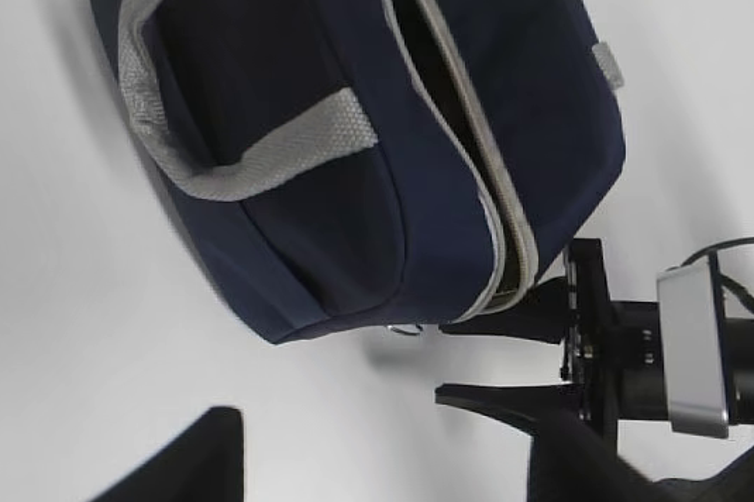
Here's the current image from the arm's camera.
Would lifting the navy fabric at pixel (524, 38) straight up in the picture leave it on the left side of the image? No.
In the camera image, which way should you not move to go from the zipper at pixel (486, 299) toward the grey strap at pixel (333, 129), right or left? Right.
If you extend the line from the zipper at pixel (486, 299) through the grey strap at pixel (333, 129) beyond the grey strap at pixel (333, 129), does it keep heading left or right horizontally? Left.
In pixel coordinates where y counts downward from the top row, which of the grey strap at pixel (333, 129) or the zipper at pixel (486, 299) has the larger y value? The zipper.
